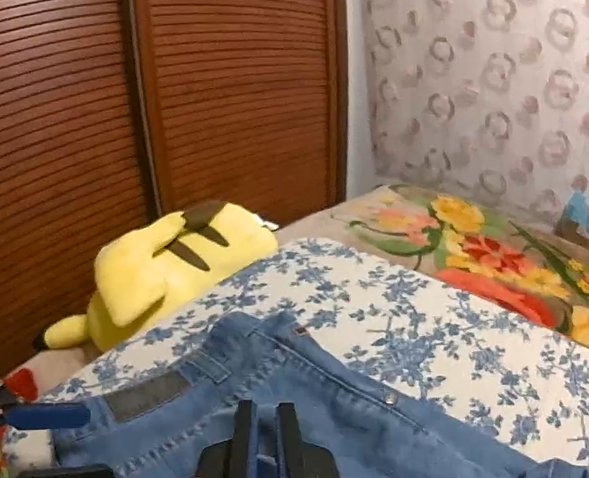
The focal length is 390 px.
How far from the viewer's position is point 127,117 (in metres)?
0.78

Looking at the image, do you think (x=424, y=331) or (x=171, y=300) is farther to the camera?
(x=171, y=300)

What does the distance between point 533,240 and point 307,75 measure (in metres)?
0.90

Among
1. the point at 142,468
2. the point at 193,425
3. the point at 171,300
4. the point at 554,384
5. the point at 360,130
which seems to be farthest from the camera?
the point at 360,130

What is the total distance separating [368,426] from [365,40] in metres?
2.22

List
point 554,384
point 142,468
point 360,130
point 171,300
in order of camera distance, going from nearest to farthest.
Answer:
point 142,468 → point 554,384 → point 171,300 → point 360,130

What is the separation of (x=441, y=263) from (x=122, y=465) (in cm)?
95.7

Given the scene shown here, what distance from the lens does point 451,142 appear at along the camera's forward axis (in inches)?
76.54

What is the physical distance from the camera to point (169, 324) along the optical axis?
38.3cm

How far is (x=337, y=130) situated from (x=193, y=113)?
609 millimetres

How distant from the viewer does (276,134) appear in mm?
1107

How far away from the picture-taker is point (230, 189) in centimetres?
102.9

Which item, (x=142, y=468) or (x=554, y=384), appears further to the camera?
(x=554, y=384)

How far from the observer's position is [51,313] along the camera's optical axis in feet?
2.39

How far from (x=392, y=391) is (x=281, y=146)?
0.97 meters

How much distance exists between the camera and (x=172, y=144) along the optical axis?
0.85 meters

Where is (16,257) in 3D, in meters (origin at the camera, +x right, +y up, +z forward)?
(-0.557, -0.013, 0.642)

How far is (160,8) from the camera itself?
2.331 feet

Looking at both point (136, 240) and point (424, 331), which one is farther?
point (136, 240)

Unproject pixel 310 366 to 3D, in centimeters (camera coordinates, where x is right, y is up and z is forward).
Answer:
(1.3, -9.3, 27.5)

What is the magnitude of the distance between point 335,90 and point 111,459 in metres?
1.26

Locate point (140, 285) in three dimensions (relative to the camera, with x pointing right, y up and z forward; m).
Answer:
(-0.243, -0.068, 0.577)

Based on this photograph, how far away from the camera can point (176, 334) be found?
36.7 cm
